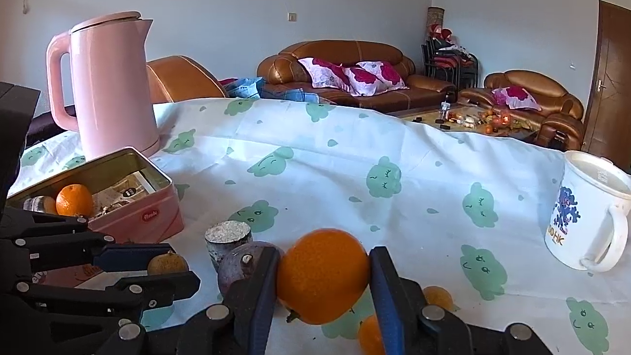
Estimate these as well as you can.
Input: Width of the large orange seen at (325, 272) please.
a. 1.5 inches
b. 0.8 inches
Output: a.
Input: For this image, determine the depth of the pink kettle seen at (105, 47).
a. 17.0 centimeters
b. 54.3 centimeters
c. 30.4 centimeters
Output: c.
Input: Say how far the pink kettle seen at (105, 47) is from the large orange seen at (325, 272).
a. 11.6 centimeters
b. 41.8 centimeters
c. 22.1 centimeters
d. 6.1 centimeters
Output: b.
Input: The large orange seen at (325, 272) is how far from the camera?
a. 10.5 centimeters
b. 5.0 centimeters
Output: a.
